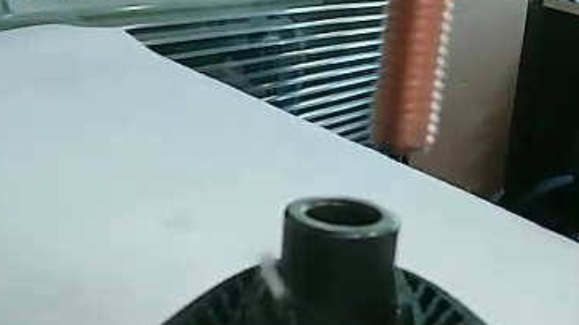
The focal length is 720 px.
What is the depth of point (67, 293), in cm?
35.4
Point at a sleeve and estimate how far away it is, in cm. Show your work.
Position in the image: (337, 313)
Opposite edges: (267, 317), (396, 317)
Span in pixels = 396 - 267 = 129 px
Real span ≈ 2.3 cm
Depth = focal length × real span / span in pixels = 720 × 2.3 / 129 = 12.8 cm
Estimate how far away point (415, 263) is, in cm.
42.8
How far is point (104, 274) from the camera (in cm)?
37.3
